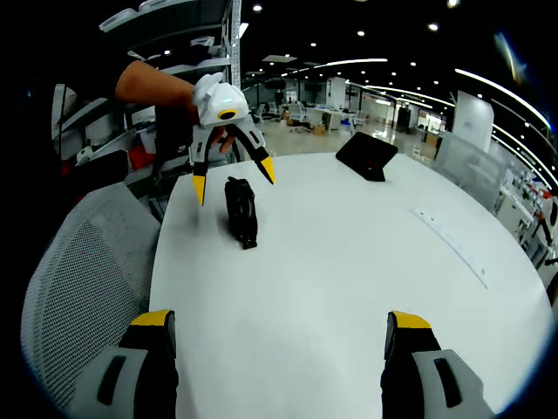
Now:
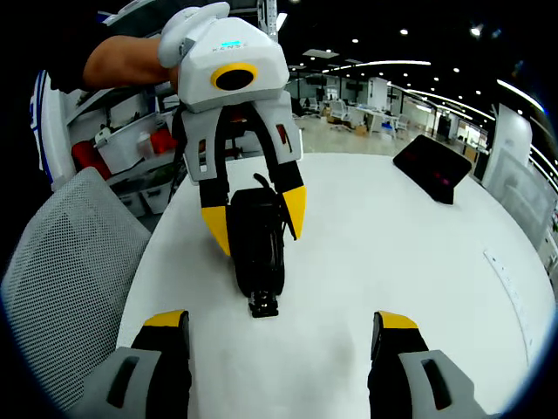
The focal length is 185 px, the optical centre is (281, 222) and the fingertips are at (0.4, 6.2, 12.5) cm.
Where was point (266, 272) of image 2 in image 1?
[247, 223]
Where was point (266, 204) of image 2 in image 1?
[244, 184]
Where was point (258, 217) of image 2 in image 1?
[241, 191]
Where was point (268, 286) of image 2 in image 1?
[249, 231]
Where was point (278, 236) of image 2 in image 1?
[252, 200]
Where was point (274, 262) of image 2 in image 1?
[251, 215]
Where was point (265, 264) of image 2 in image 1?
[246, 217]
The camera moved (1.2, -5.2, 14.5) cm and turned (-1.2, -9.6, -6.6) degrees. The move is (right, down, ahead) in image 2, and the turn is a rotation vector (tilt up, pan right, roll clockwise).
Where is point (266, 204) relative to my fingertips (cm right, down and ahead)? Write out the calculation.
Match in image 1: (244, 184)
Lens distortion: too large to triangulate
Estimated depth ≈ 13.9 cm
Right of the camera = (x - centre x) × depth / focal length = (266 - 281) × 13.9 / 185 = -1.1 cm
Down from the camera = (y - centre y) × depth / focal length = (204 - 222) × 13.9 / 185 = -1.4 cm
Offset = (right, down, depth) - fingertips = (-1.1, -1.4, 13.9) - (0.4, 6.2, 12.5) = (-1.5, -7.6, 1.4) cm
Would the fingertips close on that exact spot? no
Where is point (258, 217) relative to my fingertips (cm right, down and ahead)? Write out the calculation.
Match in image 1: (241, 191)
Lens distortion: small
Without the rotation = (241, 191) rotated by (1.2, 9.6, 6.6) degrees = (276, 185)
Shift in y = 185 - 217 = -32 px
Pixels from centre = 185 - 222 = -37 px
Depth = (focal length × move down - pixels from centre × move ahead) / shift = (185 × (-5.2) - (-37) × 14.5) / (-32) = (-962 - (-536.5)) / (-32) = -425.5 / (-32) = 13.3 cm
Right of the camera = (x - centre x) × depth / focal length = (258 - 281) × 13.3 / 185 = -1.7 cm
Down from the camera = (y - centre y) × depth / focal length = (217 - 222) × 13.3 / 185 = -0.4 cm
Offset = (right, down, depth) - fingertips = (-1.7, -0.4, 13.3) - (0.4, 6.2, 12.5) = (-2.1, -6.6, 0.8) cm
Would the fingertips close on that exact spot? no
